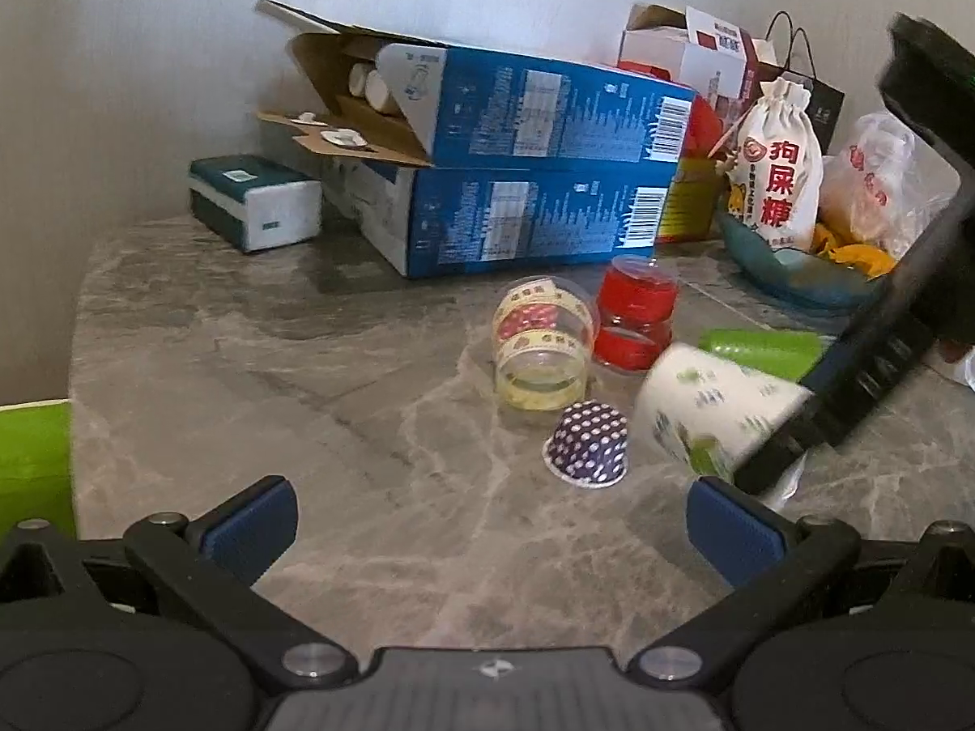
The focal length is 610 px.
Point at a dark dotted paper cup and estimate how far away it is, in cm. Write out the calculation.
Position in the image: (587, 447)
Edge pixels: (571, 483), (613, 408)
Size in the image = sqrt((613 - 571)^2 + (483 - 408)^2) = 86 px
Physical size ≈ 4.9 cm
Depth = focal length * physical size / size in the image = 610 * 4.9 / 86 = 34.8 cm
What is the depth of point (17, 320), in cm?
53.9
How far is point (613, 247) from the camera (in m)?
0.64
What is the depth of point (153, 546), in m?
0.08
